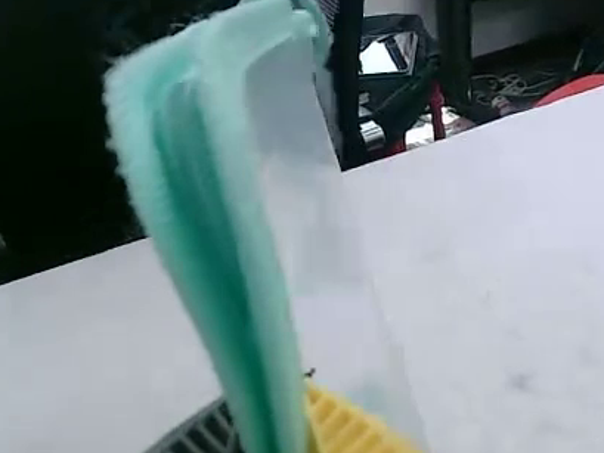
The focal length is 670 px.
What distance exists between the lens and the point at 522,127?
53.8 cm

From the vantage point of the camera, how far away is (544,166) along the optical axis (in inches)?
18.99

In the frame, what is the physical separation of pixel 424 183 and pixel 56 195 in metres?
0.37

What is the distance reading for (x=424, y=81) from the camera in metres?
1.23

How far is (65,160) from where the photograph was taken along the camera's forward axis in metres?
0.64

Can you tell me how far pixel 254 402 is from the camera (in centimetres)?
11.0

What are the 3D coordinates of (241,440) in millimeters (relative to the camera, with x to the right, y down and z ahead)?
(-10, 36, 110)

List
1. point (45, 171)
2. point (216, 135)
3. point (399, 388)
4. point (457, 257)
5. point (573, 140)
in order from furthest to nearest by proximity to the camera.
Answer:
point (45, 171), point (573, 140), point (457, 257), point (399, 388), point (216, 135)

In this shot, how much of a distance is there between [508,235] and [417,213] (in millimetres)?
64

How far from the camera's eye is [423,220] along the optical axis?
0.44 meters

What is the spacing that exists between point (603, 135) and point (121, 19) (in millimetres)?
389

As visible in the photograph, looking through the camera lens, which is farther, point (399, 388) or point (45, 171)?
point (45, 171)

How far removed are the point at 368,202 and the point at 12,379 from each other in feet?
0.83

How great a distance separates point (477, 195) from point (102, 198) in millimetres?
383

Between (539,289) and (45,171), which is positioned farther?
(45,171)

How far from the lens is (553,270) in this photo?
15.06 inches

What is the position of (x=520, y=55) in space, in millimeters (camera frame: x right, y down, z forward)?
(694, -541, 2153)

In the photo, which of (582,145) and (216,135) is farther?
(582,145)

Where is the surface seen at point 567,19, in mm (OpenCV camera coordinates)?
(837, -648, 2143)

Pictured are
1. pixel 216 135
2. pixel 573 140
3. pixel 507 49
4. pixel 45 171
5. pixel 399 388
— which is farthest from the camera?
pixel 507 49

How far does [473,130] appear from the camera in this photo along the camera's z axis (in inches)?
21.38

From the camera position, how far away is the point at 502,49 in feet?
6.99

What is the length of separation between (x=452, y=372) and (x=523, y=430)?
0.151 ft
